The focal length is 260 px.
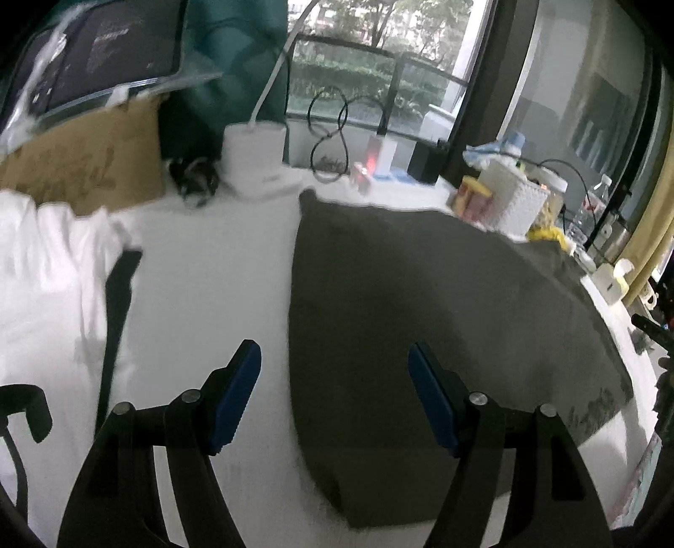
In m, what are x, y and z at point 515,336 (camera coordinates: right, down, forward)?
(0.186, 0.059, 0.215)

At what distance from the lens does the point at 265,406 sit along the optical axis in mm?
138

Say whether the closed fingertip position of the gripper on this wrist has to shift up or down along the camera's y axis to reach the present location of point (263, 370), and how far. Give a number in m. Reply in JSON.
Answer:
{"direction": "down", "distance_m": 0.023}

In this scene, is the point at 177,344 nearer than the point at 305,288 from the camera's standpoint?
Yes

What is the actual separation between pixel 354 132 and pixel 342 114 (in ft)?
0.112

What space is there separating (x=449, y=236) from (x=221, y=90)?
349 millimetres

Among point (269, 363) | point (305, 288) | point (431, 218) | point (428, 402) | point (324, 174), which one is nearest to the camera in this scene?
point (428, 402)

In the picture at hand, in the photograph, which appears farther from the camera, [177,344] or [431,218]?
[431,218]

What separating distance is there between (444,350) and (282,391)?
0.125 m

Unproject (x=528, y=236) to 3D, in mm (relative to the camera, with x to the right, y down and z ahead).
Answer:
(375, -83, 397)

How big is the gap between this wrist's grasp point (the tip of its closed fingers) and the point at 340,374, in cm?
3.6

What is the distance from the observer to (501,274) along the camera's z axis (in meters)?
0.281

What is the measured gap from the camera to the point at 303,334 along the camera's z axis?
0.175 meters

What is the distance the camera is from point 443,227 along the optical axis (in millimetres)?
316

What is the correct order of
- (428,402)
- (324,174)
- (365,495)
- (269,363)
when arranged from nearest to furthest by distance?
(428,402) < (365,495) < (269,363) < (324,174)

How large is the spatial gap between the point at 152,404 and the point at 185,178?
25.4cm

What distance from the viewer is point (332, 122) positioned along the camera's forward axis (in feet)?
1.101

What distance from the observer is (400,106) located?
1.235ft

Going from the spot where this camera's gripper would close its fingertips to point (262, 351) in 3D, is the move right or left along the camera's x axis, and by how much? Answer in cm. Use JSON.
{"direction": "left", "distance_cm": 4.8}

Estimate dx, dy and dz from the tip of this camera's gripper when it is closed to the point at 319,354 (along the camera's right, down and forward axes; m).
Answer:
(-0.010, 0.014, 0.033)

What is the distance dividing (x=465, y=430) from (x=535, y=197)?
42.3cm

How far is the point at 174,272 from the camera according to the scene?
7.42 inches

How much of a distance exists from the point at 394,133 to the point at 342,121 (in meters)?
0.111

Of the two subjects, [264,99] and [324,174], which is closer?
[264,99]

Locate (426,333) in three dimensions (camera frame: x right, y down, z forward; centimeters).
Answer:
(7.2, 4.3, 19.3)

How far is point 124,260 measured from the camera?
168 millimetres

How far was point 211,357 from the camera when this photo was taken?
151 millimetres
